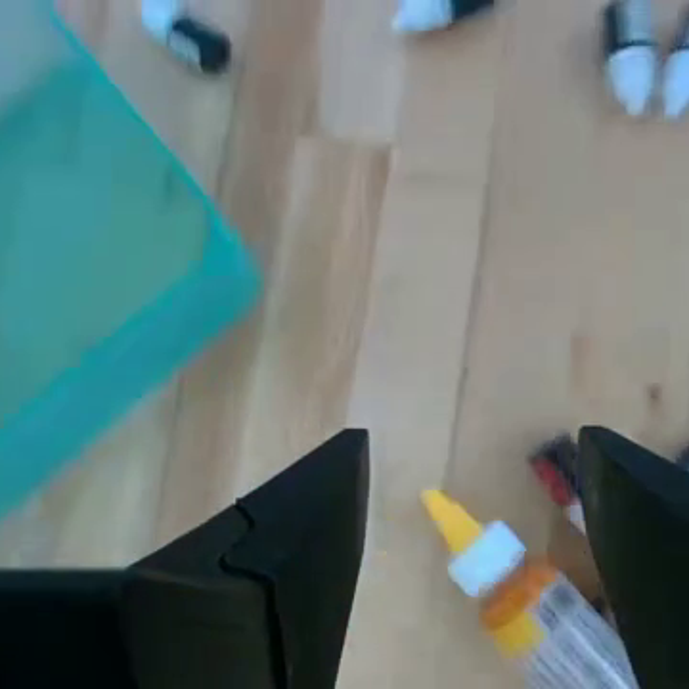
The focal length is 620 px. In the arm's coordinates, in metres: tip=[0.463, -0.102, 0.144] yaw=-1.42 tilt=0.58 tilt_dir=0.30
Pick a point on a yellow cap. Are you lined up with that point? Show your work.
Yellow cap: at (458, 525)
Where the gripper would land: (481, 477)
Error right in the image: about -0.009 m
Error up in the image: about -0.018 m
Image right, in the arm's axes = (cos(yaw), sin(yaw)) = (cos(-1.42), sin(-1.42)) = (0.150, -0.989)
Image up, in the arm's axes = (-sin(yaw), cos(yaw)) = (0.989, 0.150)
Move = error right * image right + error up * image up = -0.009 * (0.150, -0.989) + (-0.018) * (0.989, 0.150) = (-0.019, 0.006) m
New position = tip + move = (0.463, -0.102) + (-0.019, 0.006) = (0.444, -0.096) m
Length of the move = sqrt((-0.019)^2 + 0.006^2) = 0.01992 m
Lined up (within 0.02 m)? 0.01992 < 0.02, so yes
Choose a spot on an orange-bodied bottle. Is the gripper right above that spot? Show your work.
Orange-bodied bottle: at (542, 622)
Where the gripper would land: (481, 477)
Error right in the image: about 0.020 m
Error up in the image: about -0.049 m
Image right, in the arm's axes = (cos(yaw), sin(yaw)) = (cos(-1.42), sin(-1.42)) = (0.150, -0.989)
Image up, in the arm's axes = (-sin(yaw), cos(yaw)) = (0.989, 0.150)
Move = error right * image right + error up * image up = 0.020 * (0.150, -0.989) + (-0.049) * (0.989, 0.150) = (-0.045, -0.027) m
New position = tip + move = (0.463, -0.102) + (-0.045, -0.027) = (0.418, -0.129) m
Length of the move = sqrt((-0.045)^2 + (-0.027)^2) = 0.052 m
Lined up (within 0.02 m)? 0.052 >= 0.02, so no
